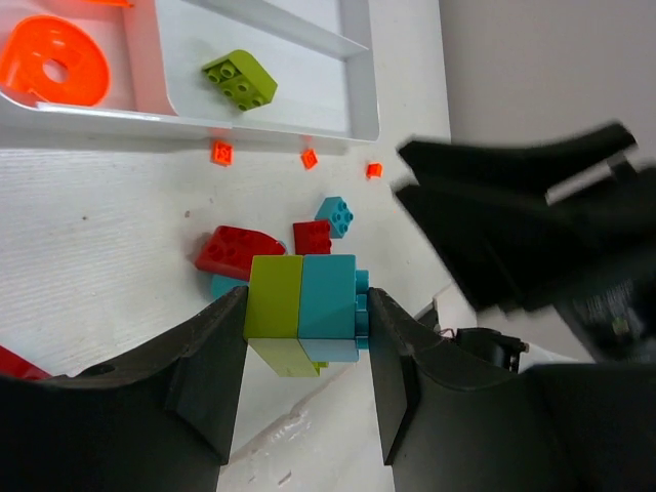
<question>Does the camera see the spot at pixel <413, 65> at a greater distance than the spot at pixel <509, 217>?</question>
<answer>Yes</answer>
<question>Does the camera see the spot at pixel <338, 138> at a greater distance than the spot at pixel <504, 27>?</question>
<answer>No</answer>
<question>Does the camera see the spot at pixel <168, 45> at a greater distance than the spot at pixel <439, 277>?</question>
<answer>No</answer>
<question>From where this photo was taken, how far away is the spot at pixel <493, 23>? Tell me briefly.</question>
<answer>673 mm or so.</answer>
